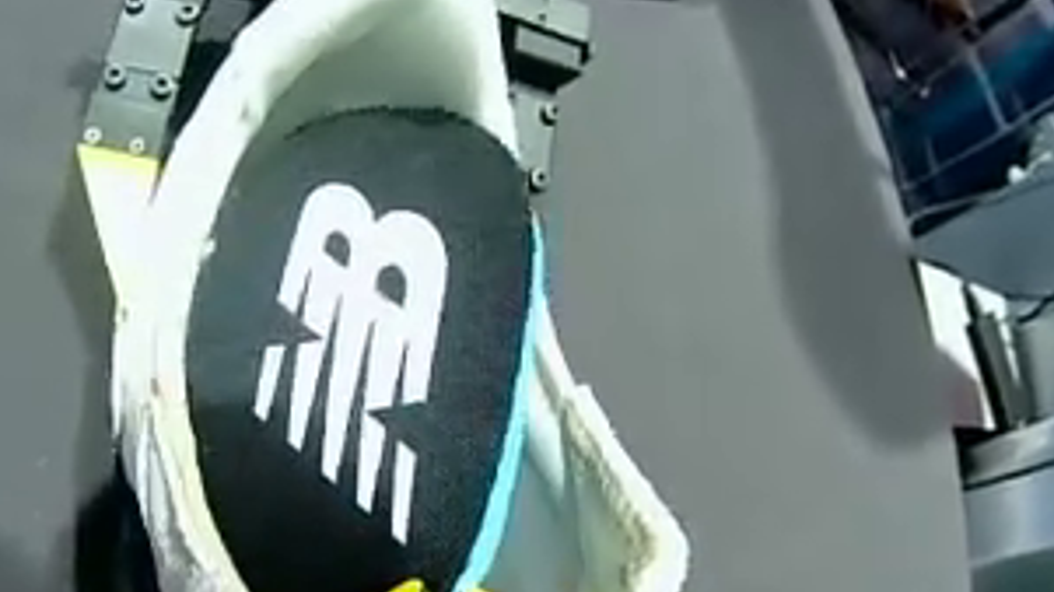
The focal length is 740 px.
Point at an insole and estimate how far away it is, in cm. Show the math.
Position in the image: (372, 267)
Edges: (188, 364), (522, 396)
Apparent size = sqrt((522 - 188)**2 + (396 - 364)**2) = 336 px
Physical size ~ 5.6 cm
Distance from the camera = focal length * physical size / apparent size = 740 * 5.6 / 336 = 12.3 cm
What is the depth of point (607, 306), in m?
0.272
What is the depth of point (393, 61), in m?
0.125
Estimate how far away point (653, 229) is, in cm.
29.7
